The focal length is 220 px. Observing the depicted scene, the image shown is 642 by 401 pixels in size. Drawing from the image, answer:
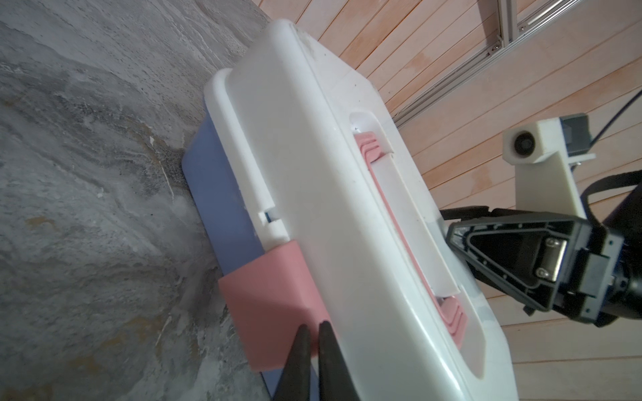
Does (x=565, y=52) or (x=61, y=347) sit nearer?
(x=61, y=347)

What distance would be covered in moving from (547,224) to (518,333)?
0.592m

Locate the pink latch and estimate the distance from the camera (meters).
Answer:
[268,295], 0.104 meters

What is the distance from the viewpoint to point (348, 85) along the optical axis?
0.144m

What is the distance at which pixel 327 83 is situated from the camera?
0.380 feet

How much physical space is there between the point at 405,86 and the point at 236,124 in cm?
75.3

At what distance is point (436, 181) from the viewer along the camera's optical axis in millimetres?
733

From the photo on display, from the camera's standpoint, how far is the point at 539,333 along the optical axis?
1.757ft

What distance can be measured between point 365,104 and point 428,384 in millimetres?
149

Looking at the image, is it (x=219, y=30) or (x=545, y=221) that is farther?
(x=219, y=30)

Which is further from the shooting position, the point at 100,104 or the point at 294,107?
the point at 100,104

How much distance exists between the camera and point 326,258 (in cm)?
10.7

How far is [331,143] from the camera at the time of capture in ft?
0.334

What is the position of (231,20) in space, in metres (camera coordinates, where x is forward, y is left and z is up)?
(0.330, 0.122, 0.256)

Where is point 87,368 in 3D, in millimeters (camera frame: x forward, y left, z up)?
(106, 108, -72)

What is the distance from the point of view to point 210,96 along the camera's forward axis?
0.129 metres

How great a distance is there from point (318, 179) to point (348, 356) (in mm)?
80

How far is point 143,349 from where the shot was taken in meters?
0.123
